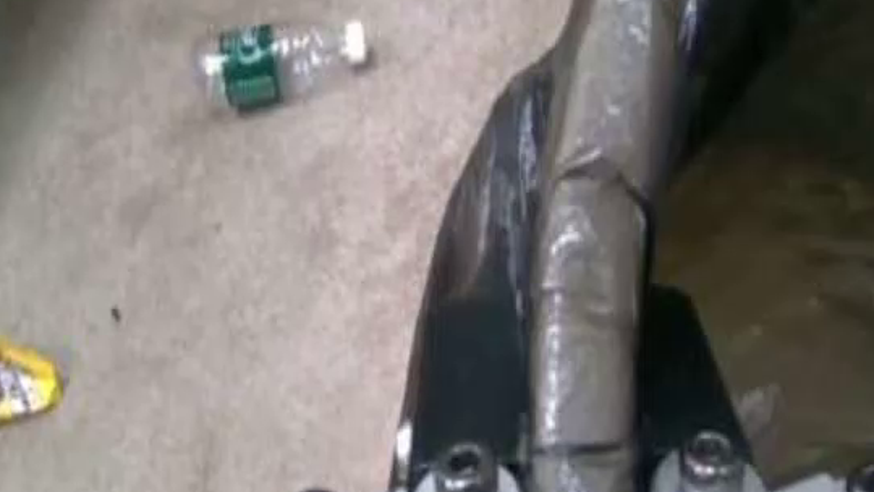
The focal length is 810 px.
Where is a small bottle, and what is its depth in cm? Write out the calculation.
Location: (253, 68)
Endpoints: (202, 77), (367, 44)
Apparent size = √((367 - 202)² + (77 - 44)²) = 168 px
Actual size ≈ 16.8 cm
Distance = focal length · actual size / apparent size = 810 · 16.8 / 168 = 81.0 cm
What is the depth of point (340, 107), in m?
0.831
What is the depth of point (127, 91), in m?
0.885
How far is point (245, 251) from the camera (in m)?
0.740
